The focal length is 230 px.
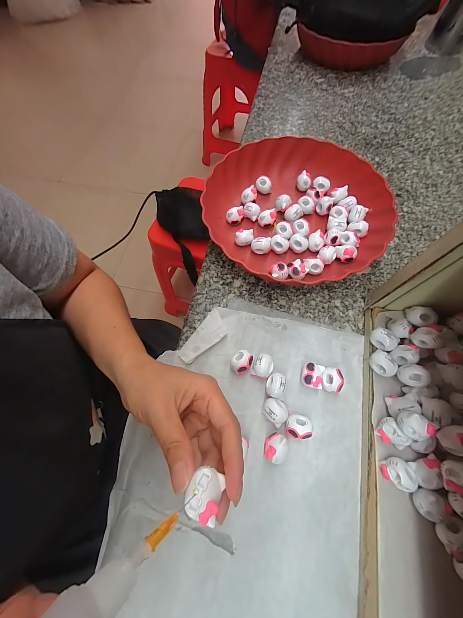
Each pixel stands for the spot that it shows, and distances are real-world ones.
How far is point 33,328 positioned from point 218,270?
20.4 cm

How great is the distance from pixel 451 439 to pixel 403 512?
0.08m

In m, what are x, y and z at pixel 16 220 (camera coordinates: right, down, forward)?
(-0.183, -0.075, 0.195)

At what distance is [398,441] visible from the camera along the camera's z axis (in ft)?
0.68

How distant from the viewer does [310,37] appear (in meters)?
0.47

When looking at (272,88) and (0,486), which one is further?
(272,88)

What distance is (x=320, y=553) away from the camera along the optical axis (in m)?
0.20

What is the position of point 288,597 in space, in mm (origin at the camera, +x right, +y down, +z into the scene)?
(47, 239, 190)

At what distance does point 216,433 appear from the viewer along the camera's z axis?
16.9 centimetres

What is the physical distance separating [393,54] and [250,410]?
31.07 inches

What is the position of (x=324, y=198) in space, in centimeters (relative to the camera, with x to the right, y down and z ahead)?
(13.3, -15.8, 32.8)

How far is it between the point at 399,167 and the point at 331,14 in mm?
368

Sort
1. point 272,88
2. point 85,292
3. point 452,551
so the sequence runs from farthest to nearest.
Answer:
point 272,88, point 85,292, point 452,551

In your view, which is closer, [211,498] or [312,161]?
[211,498]

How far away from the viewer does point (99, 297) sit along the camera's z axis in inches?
10.93

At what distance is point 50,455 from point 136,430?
0.07m

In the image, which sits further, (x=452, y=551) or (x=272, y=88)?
(x=272, y=88)

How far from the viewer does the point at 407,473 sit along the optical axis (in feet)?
0.64

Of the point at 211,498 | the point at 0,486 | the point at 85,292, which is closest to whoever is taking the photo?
the point at 211,498

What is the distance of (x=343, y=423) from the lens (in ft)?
0.78

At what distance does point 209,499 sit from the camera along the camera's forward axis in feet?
0.42

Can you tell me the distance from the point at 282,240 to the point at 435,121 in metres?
0.43

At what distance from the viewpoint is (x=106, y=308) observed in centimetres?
26.4
